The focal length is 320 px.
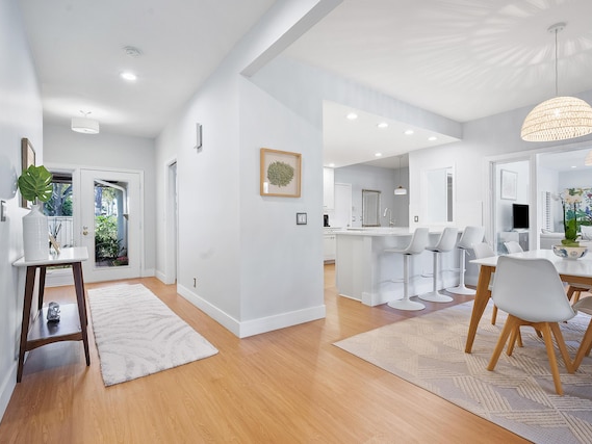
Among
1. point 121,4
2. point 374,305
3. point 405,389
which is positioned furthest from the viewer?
point 374,305

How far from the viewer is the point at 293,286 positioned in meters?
3.27

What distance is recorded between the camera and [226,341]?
2.88m

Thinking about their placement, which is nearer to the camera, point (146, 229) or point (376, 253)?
point (376, 253)

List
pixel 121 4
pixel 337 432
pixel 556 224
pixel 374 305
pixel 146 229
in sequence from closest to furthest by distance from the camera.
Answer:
pixel 337 432 < pixel 121 4 < pixel 374 305 < pixel 146 229 < pixel 556 224

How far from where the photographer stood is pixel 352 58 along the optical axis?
321 centimetres

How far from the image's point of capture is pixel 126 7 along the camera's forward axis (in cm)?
250

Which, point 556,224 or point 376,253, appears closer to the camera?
point 376,253

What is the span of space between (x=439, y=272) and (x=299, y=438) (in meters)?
3.87

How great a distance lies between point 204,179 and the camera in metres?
3.79

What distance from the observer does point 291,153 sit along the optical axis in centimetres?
323

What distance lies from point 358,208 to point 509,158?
4741 mm

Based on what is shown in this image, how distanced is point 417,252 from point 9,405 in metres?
3.83

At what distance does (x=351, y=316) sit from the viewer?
3.51 meters

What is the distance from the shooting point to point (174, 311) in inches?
151

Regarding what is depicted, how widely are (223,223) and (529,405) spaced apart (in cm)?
281

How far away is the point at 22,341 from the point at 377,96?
418 centimetres

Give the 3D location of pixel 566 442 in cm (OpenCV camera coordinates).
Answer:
(132, 107, 148)

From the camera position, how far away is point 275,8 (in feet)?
7.93

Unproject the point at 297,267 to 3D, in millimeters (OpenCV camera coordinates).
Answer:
(16, 476, 3294)

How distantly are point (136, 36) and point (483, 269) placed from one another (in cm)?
359

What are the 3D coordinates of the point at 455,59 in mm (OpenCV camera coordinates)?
(1627, -1656, 3153)

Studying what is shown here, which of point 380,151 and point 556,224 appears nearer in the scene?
point 380,151
